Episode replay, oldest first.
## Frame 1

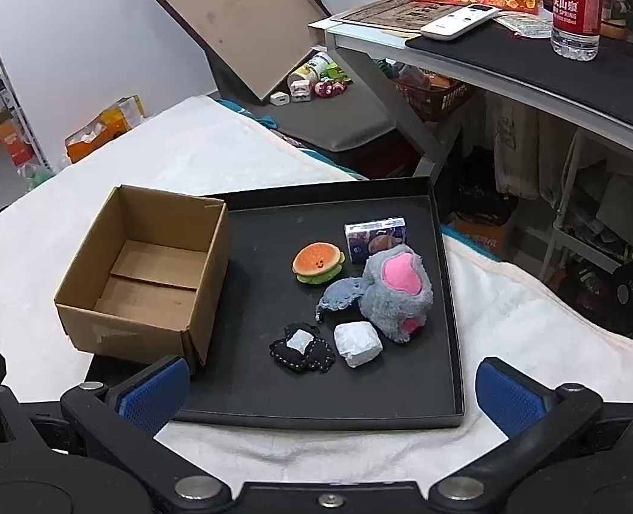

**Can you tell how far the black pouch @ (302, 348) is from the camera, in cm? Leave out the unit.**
47.7

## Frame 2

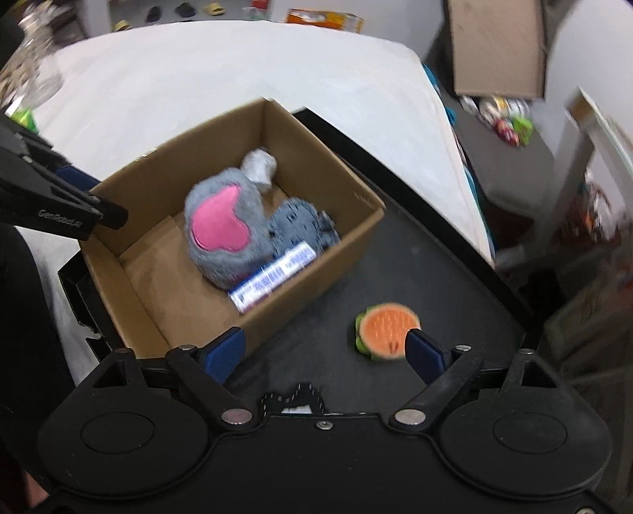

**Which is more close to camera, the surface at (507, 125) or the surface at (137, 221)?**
surface at (137, 221)

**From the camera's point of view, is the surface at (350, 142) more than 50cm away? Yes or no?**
No

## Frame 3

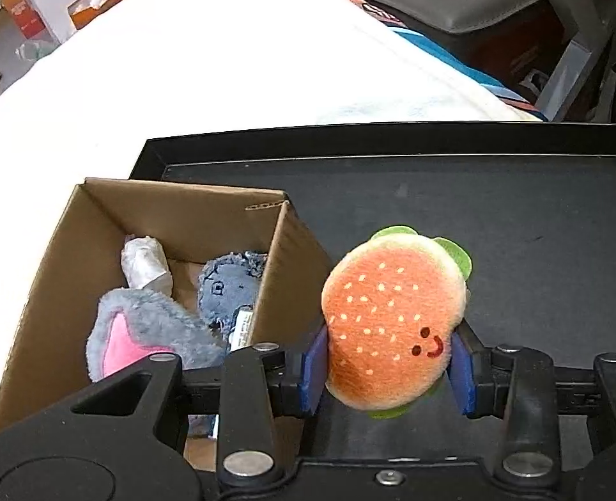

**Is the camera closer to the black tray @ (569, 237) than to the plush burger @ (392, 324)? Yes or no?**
No

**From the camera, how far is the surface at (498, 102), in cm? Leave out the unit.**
34.5

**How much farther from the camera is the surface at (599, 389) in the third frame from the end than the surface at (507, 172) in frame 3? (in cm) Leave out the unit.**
6.7

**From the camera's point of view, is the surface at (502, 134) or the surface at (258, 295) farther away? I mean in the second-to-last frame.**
surface at (502, 134)

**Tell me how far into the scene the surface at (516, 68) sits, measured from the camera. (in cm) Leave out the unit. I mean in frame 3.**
65.8

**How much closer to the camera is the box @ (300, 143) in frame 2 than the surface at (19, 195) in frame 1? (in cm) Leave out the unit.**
157.5

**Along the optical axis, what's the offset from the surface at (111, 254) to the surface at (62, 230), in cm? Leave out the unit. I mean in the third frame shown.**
-4.4

